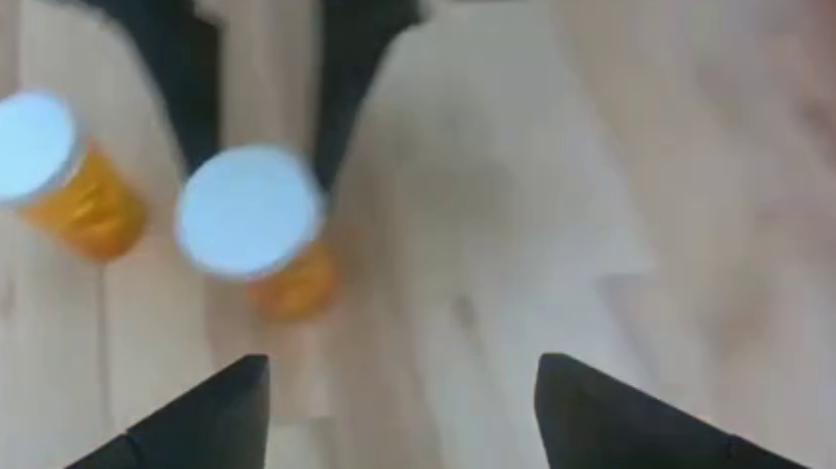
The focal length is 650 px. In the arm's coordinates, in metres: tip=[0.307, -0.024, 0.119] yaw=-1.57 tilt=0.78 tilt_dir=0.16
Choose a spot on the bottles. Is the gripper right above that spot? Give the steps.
Bottles: at (255, 217)
Where the gripper would land: (432, 467)
Gap right in the picture ≈ -0.050 m
Gap up in the picture ≈ 0.069 m
Picture right, in the arm's axes = (cos(yaw), sin(yaw)) = (cos(-1.57), sin(-1.57)) = (0.001, -1.000)
Picture up, in the arm's axes = (-sin(yaw), cos(yaw)) = (1.000, 0.001)
Move = gap right * picture right + gap up * picture up = -0.050 * (0.001, -1.000) + 0.069 * (1.000, 0.001) = (0.069, 0.050) m
Goal = tip + move = (0.307, -0.024) + (0.069, 0.050) = (0.376, 0.026) m
Length of the move = sqrt(0.069^2 + 0.050^2) = 0.085 m
Lined up (within 0.02 m)? 0.085 >= 0.02, so no
